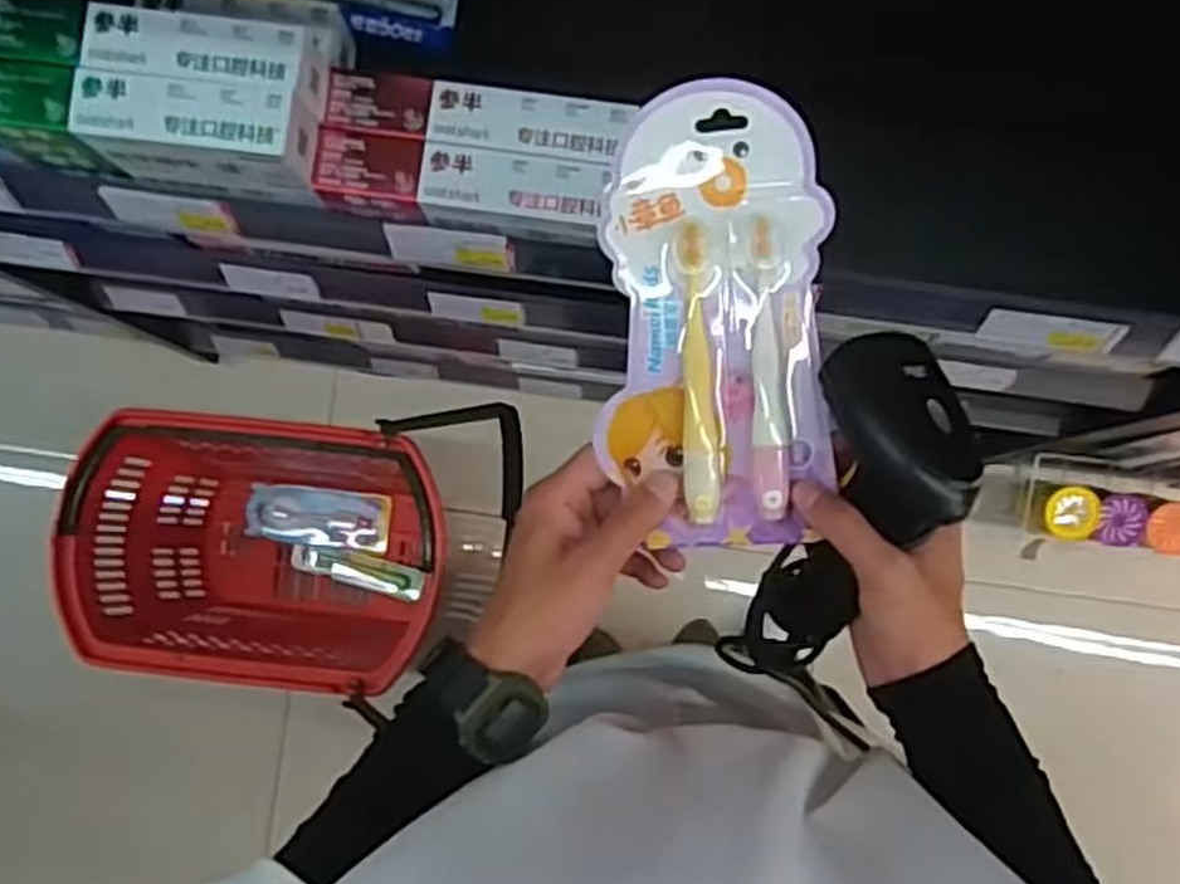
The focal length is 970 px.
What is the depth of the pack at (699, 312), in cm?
46.2
